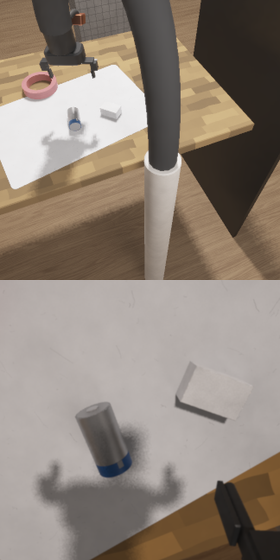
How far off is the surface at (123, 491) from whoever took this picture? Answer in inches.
It's roughly 11.0 in from the lens.
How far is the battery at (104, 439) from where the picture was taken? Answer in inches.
The camera is 8.6 in from the battery at (104, 439).
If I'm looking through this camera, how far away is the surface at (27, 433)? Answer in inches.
9.8 in, roughly.
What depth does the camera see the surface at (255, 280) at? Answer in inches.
About 8.2 in from the camera.
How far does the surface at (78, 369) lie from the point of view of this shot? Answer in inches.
It's roughly 9.0 in from the lens.
